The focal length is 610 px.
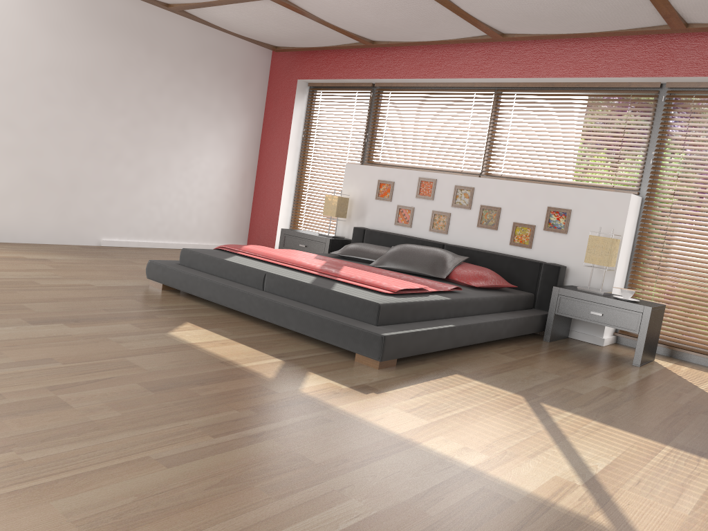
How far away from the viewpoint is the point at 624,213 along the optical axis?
4717 millimetres

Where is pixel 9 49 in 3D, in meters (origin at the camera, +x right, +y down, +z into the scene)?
(-2.92, -1.83, 5.20)

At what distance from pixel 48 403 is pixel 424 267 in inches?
127

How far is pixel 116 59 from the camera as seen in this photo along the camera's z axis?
5925mm

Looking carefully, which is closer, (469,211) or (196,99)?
(469,211)

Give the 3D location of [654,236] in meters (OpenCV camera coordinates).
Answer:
(2.37, -0.23, 4.83)

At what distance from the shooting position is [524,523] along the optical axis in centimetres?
178

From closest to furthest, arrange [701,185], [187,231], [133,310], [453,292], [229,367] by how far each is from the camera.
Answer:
[229,367] < [133,310] < [453,292] < [701,185] < [187,231]

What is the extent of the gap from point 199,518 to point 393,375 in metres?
1.67

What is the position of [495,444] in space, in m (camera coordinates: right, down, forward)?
(0.55, 0.69, 2.37)

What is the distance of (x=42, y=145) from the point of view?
5.55 metres

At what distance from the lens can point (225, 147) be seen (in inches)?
280

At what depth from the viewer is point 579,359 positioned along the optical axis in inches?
164

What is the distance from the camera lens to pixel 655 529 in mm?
1865

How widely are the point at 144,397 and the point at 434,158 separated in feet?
14.5

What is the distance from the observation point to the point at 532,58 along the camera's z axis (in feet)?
17.4

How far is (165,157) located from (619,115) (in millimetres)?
4451

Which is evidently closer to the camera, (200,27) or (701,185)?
(701,185)

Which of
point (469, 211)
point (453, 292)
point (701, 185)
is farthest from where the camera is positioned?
point (469, 211)

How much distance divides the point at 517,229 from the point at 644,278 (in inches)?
42.2

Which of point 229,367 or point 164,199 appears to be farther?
point 164,199

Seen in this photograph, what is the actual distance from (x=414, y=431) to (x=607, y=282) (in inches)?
119

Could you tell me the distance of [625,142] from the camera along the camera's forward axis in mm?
5038
